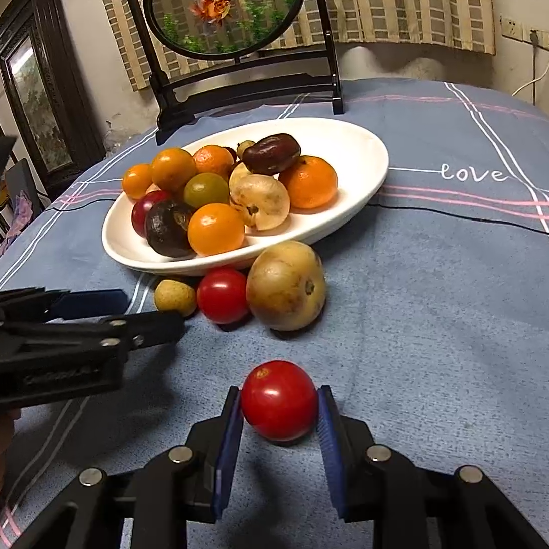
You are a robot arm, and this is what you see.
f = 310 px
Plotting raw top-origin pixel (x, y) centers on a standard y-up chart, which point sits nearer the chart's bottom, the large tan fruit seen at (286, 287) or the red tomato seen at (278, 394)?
The large tan fruit.
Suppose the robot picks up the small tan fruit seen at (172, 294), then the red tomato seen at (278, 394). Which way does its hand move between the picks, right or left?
Right.
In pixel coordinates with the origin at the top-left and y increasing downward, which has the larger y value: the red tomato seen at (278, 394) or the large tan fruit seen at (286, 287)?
The red tomato.
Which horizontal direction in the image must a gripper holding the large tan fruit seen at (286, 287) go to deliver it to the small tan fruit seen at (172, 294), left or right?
Left.
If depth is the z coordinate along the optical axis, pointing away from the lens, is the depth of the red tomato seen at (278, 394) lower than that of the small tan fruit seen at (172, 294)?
Yes.
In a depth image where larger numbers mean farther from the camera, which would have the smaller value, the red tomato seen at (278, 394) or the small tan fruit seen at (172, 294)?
The red tomato.
